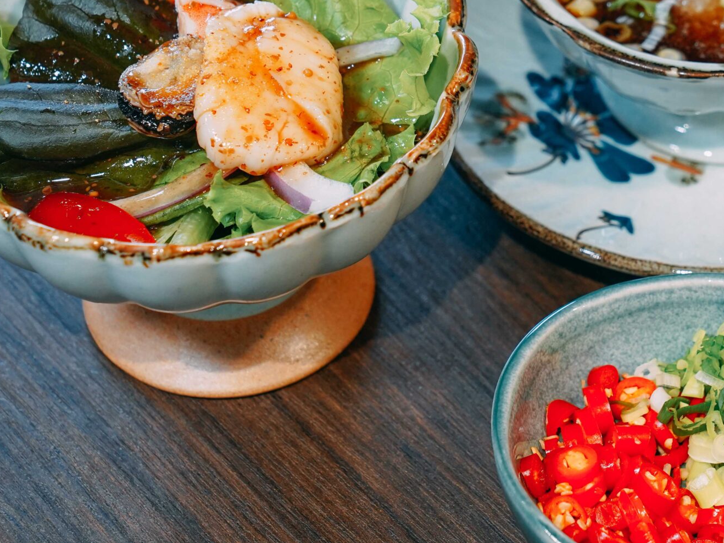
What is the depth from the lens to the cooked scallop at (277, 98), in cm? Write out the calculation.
Opposite edges: (261, 0), (261, 174)
Actual size across the line of sight ≈ 4.4 cm
Apparent size = 174 − 0 = 174 px
Focal length ≈ 2020 px
Distance = focal length × actual size ÷ apparent size = 2020 × 4.4 ÷ 174 = 51.1 cm
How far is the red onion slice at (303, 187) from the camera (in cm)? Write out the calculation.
Opposite edges: (270, 170), (338, 203)
Actual size across the line of sight ≈ 1.9 cm
Apparent size = √((338 − 270)² + (203 − 170)²) = 76 px
Distance = focal length × actual size ÷ apparent size = 2020 × 1.9 ÷ 76 = 50.5 cm
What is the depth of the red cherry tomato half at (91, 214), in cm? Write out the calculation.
Opposite edges: (29, 213), (154, 240)
Actual size across the line of sight ≈ 3.2 cm
Apparent size = √((154 − 29)² + (240 − 213)²) = 128 px
Distance = focal length × actual size ÷ apparent size = 2020 × 3.2 ÷ 128 = 50.5 cm
